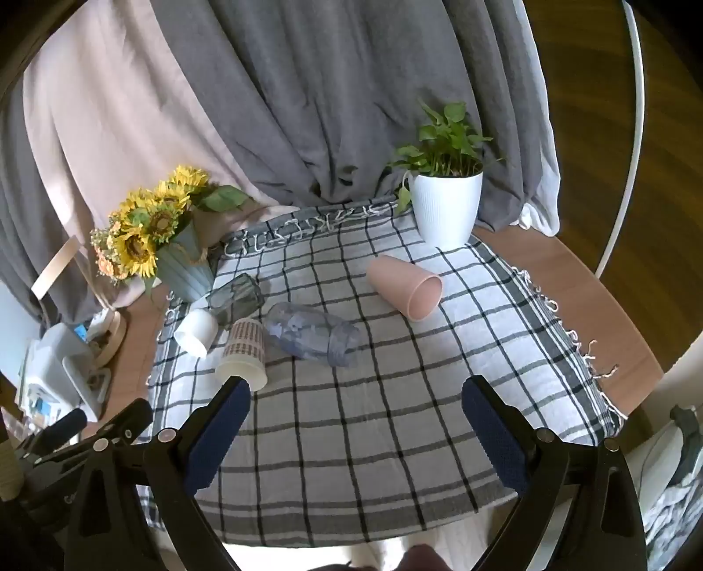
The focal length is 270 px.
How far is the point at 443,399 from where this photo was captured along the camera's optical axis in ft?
1.019

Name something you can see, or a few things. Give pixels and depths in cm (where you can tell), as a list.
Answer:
- tumbler (312, 334): 33.7 cm
- pink cup (407, 286): 36.5 cm
- paper cup (244, 352): 33.7 cm
- dark glass (235, 297)
- white cup (196, 332): 38.9 cm

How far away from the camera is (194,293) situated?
52.8 centimetres

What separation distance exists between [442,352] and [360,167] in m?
0.397

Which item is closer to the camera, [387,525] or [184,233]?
[387,525]

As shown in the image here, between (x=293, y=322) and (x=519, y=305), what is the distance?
349 mm

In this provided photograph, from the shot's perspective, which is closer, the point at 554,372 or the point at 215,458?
the point at 215,458

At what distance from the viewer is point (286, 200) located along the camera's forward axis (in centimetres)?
66.0

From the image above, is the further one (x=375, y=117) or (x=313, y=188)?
(x=313, y=188)

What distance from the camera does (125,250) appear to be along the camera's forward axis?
0.338m

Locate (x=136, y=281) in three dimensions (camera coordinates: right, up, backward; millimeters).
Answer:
(-661, 62, -618)

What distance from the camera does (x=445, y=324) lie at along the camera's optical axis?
0.388m

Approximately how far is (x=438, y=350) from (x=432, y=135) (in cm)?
32.4

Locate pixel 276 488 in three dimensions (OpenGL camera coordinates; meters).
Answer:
(-0.095, -0.225, -0.261)

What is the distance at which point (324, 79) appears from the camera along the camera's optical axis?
1.297 ft

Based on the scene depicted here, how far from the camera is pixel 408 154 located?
382 millimetres

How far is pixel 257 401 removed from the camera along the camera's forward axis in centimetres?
35.0

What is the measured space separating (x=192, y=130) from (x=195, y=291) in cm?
36.3
